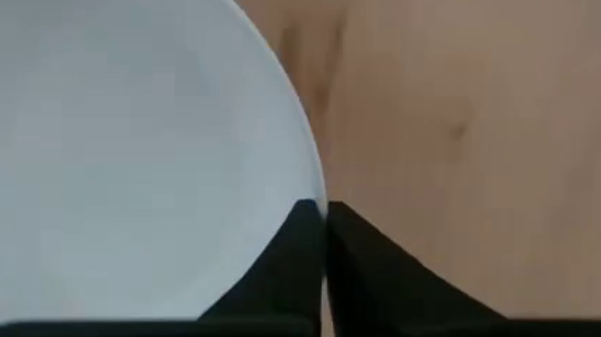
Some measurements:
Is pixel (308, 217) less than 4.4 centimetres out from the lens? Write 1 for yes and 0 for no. 0
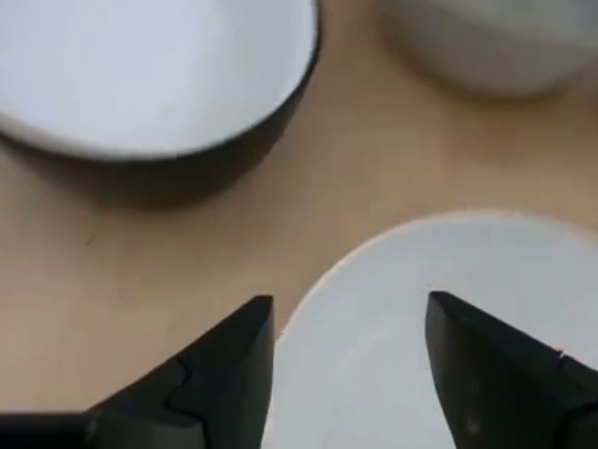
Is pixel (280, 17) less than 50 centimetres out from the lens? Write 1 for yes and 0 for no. 1
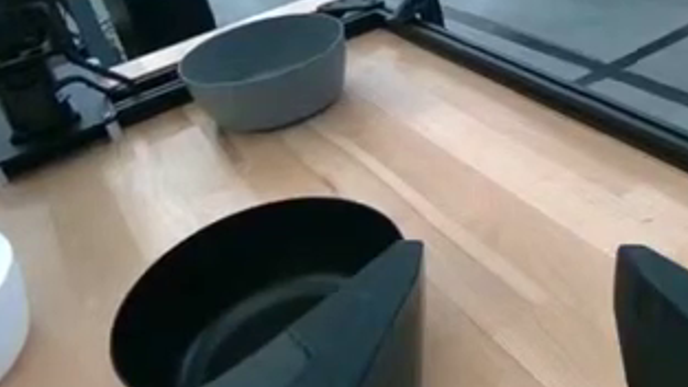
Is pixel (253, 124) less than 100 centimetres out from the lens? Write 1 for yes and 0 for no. 1
